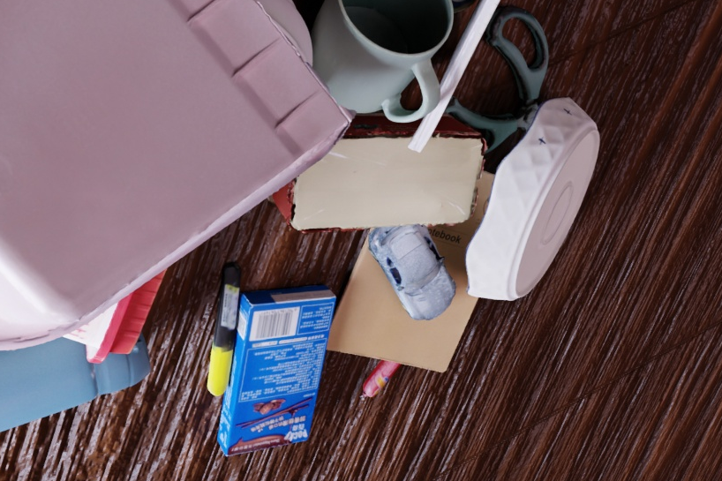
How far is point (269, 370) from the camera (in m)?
0.717
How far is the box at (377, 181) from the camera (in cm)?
66.3
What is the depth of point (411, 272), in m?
0.724
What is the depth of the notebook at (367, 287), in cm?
77.3
